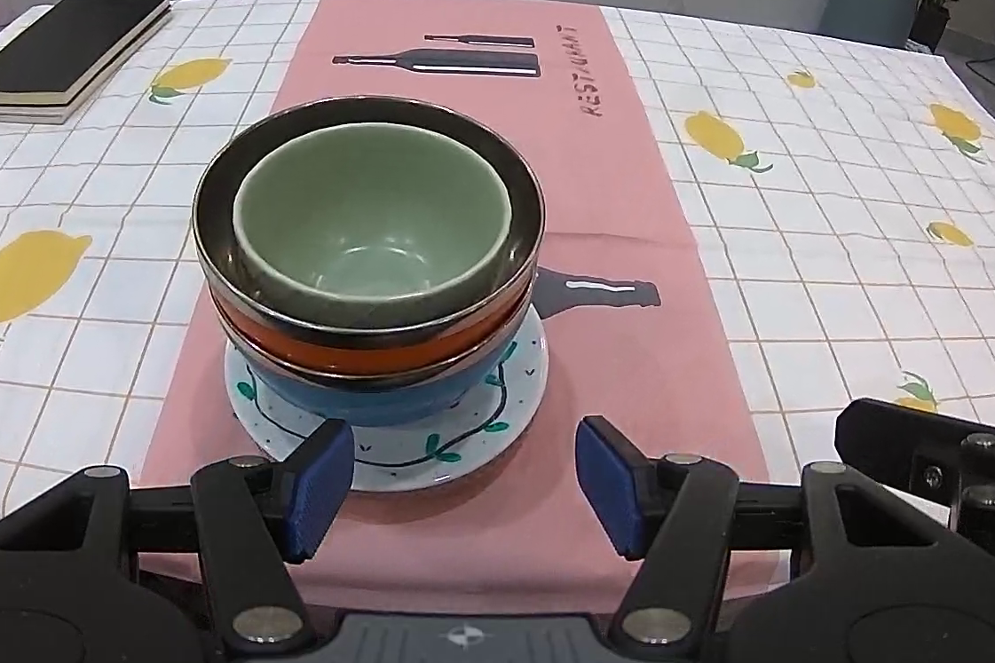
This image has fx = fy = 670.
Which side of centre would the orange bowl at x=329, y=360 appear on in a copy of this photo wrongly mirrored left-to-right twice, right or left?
left

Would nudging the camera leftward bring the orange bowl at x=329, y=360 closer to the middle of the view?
yes

